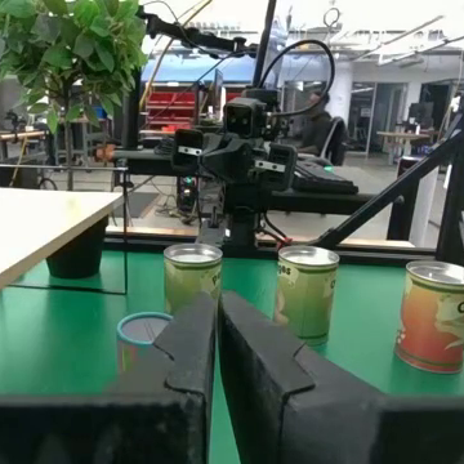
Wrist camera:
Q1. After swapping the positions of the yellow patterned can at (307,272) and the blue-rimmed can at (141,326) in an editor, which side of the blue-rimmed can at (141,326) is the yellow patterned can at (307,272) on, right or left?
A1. left

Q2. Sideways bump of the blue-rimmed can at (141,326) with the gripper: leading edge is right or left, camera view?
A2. left

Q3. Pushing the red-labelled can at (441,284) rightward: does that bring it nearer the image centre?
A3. no

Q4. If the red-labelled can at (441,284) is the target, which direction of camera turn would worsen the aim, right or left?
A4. left

